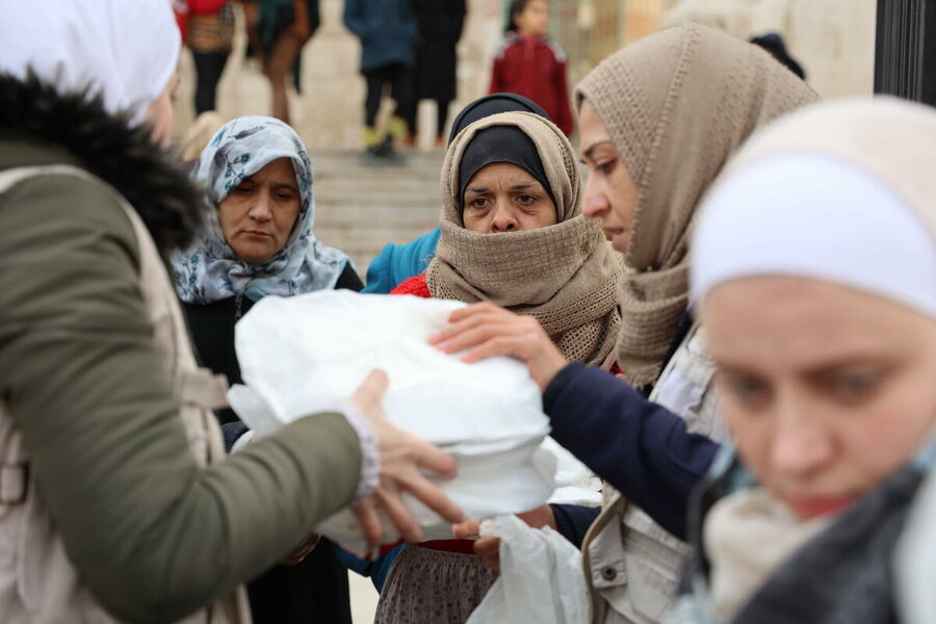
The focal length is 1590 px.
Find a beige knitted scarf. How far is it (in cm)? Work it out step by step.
Position in the image: (678, 158)
Edge pixels: (628, 380), (706, 30)
Span in pixels = √((706 − 628)² + (380 − 30)²) = 359 px
Actual span ≈ 40.4 cm
Depth = focal length × actual span ÷ span in pixels = 1590 × 40.4 ÷ 359 = 178.9 cm
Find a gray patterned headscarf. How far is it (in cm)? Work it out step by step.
Position in the image: (210, 243)
Edge pixels: (254, 300), (256, 117)
Span in pixels = √((256 − 254)² + (300 − 117)²) = 183 px
Actual span ≈ 30.3 cm
Depth = focal length × actual span ÷ span in pixels = 1590 × 30.3 ÷ 183 = 263.3 cm
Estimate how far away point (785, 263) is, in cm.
123.2
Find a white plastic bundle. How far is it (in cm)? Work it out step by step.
Position in the image: (416, 396)
Edge pixels: (244, 318), (588, 496)
Span in pixels = √((588 − 244)² + (496 − 318)²) = 387 px
Actual span ≈ 40.5 cm
Depth = focal length × actual span ÷ span in pixels = 1590 × 40.5 ÷ 387 = 166.4 cm
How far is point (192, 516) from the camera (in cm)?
142.3
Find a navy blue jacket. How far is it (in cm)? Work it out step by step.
Position in the image: (624, 447)
Edge pixels: (553, 379), (686, 505)
Span in pixels = √((686 − 553)² + (505 − 379)²) = 183 px
Actual span ≈ 19.2 cm
Depth = focal length × actual span ÷ span in pixels = 1590 × 19.2 ÷ 183 = 166.8 cm
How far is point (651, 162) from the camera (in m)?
1.782
